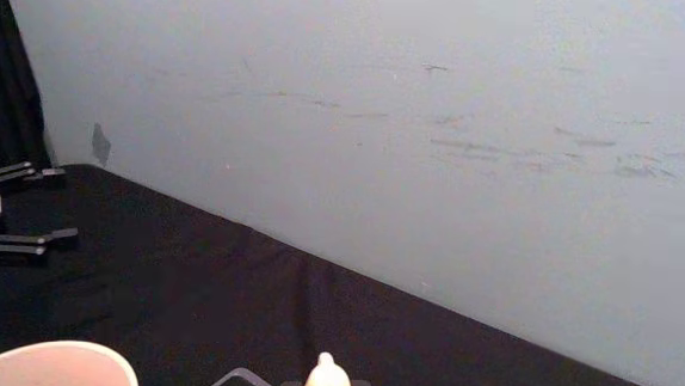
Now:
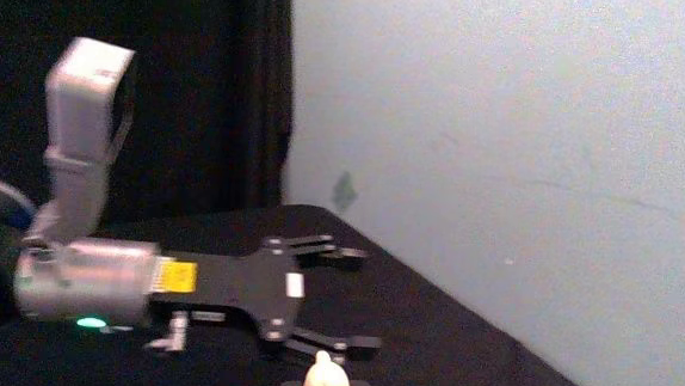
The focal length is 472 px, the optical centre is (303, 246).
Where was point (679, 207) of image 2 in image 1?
[303, 90]
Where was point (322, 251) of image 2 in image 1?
[25, 175]
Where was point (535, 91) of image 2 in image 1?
[201, 18]
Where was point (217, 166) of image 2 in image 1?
out of view
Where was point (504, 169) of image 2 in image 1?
[202, 89]
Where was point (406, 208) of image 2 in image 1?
[149, 143]
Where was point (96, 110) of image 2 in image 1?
out of view
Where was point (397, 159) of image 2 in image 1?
[129, 101]
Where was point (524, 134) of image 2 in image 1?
[205, 56]
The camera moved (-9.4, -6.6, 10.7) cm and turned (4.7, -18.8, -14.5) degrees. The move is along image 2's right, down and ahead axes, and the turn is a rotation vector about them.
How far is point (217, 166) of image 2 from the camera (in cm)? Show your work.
Same point in image 1: out of view, so can't triangulate
Depth ~ 92.4 cm
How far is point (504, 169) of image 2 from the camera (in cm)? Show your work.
Same point in image 1: (202, 89)
Lens distortion: small
With the camera's turn undone = (202, 89) rotated by (-4.7, 18.8, 14.5) degrees = (394, 131)
Disparity in x = 394 - 504 = -110 px
Pixels from centre = 394 - 303 = 91 px
Depth = (focal length * move right - pixels from centre * move ahead) / disparity = (472 * (-9.4) - 91 * 10.7) / (-110) = (-4436.8 - 973.7) / (-110) = -5410.5 / (-110) = 49.2 cm
